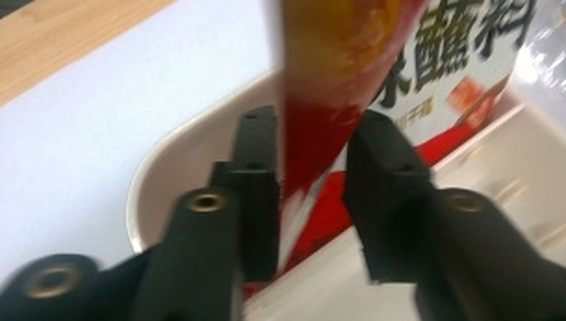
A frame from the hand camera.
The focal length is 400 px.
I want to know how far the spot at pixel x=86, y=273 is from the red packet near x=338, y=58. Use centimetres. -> 5.7
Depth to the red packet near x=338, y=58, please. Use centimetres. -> 7.6
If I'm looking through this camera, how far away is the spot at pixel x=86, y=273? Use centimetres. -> 6.3
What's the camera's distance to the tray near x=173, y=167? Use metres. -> 0.119
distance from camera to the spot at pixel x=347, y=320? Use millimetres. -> 174
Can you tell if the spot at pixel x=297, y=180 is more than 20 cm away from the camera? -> nope
